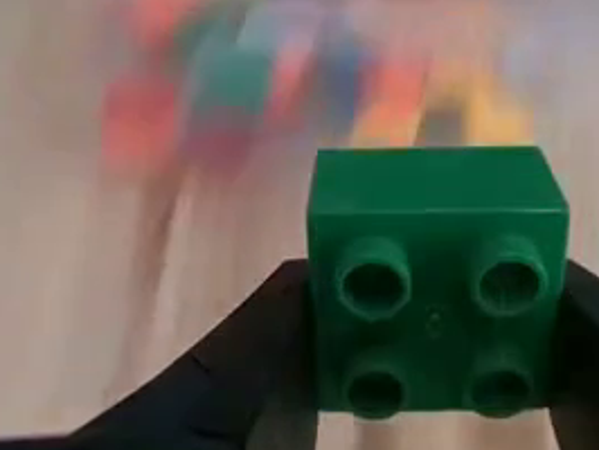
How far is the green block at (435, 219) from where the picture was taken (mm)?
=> 86 mm
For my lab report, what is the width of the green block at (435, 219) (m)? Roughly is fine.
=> 0.03 m
